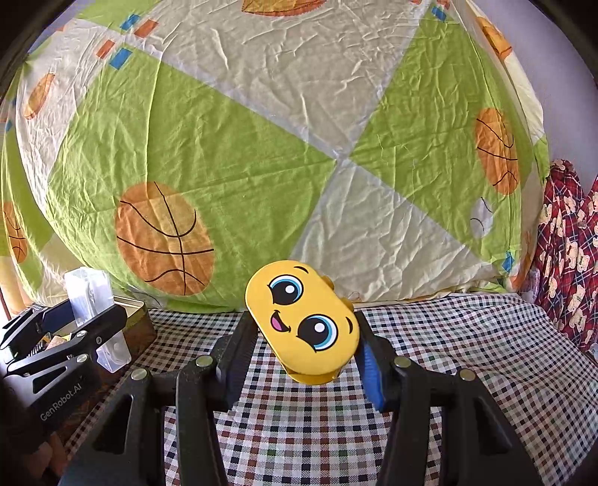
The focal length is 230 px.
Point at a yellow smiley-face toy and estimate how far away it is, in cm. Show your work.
Location: (310, 328)
Edges: (268, 341), (339, 298)
Size in pixels = sqrt((339 - 268)^2 + (341 - 298)^2) = 83 px
Actual size: about 3.6 cm
Depth = focal length * actual size / size in pixels = 230 * 3.6 / 83 = 10.0 cm
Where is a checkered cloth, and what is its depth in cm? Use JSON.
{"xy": [287, 432], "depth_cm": 14.7}
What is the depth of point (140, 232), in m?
0.248
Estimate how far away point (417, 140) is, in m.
0.249
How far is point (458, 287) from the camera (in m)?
0.315
